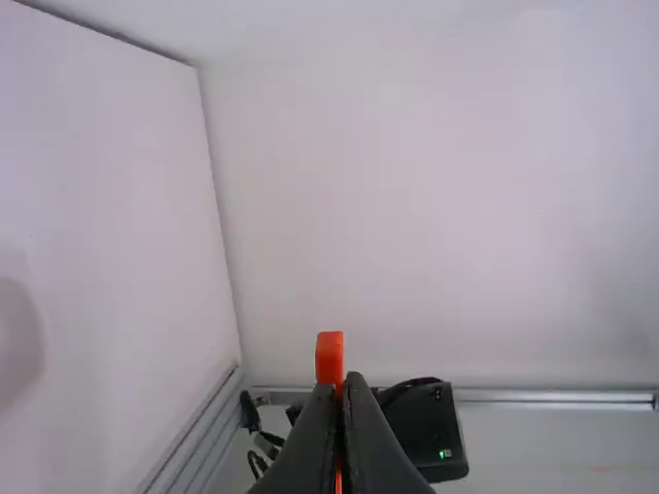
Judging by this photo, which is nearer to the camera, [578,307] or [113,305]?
[113,305]

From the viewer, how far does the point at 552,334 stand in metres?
0.88

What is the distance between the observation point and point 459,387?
3.061 ft

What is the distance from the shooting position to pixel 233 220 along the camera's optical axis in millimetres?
937

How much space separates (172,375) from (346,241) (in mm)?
440

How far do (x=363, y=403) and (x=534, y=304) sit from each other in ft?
2.96

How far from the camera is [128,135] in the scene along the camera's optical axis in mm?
629

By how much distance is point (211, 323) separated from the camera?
2.835 ft

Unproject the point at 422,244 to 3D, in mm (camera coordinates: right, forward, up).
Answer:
(183, 876, 14)

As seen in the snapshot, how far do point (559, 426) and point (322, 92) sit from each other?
0.91 meters

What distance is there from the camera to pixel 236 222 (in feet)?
3.08

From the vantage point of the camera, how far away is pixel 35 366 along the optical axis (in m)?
0.45

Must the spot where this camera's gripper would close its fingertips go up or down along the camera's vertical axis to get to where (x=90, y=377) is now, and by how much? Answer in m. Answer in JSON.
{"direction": "down", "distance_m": 0.133}

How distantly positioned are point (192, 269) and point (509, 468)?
2.847ft

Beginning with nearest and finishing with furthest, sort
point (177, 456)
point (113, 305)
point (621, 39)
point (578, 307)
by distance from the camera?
point (113, 305) → point (177, 456) → point (621, 39) → point (578, 307)

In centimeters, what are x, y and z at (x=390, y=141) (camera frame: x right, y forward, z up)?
(10.8, 83.4, 22.7)

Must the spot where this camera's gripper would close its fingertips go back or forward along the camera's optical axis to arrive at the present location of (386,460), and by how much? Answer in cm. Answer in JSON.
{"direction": "back", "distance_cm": 3.7}

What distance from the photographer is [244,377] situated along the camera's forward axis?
97.5 cm

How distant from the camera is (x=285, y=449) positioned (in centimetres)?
6.2

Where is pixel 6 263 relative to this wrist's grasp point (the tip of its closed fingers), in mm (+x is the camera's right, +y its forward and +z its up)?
(-354, 330, 20)

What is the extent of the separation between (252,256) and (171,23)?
0.50 meters

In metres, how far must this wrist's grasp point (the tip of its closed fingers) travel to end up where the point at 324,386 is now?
0.01

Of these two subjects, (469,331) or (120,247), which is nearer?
(120,247)

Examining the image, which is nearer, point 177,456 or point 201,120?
point 177,456

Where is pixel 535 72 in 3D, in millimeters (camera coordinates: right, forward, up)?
(376, 758, 339)

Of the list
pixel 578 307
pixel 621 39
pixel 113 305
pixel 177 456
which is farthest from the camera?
pixel 578 307

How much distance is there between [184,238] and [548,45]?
0.78 meters
